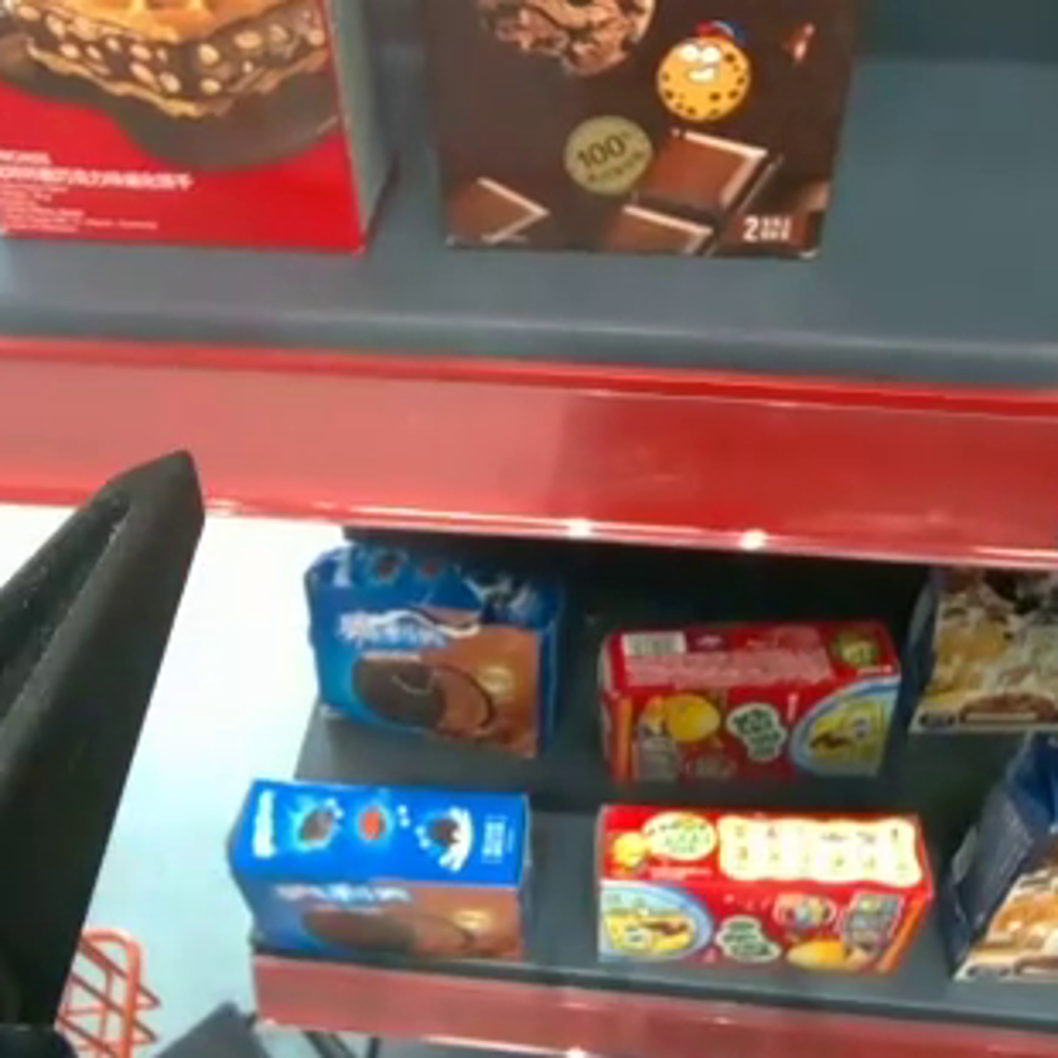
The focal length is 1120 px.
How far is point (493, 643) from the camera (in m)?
0.601
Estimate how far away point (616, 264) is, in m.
0.264
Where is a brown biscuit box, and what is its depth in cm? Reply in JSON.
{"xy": [636, 56], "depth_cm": 23.3}
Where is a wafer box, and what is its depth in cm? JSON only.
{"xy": [145, 63], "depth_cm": 24.3}
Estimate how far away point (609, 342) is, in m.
0.248
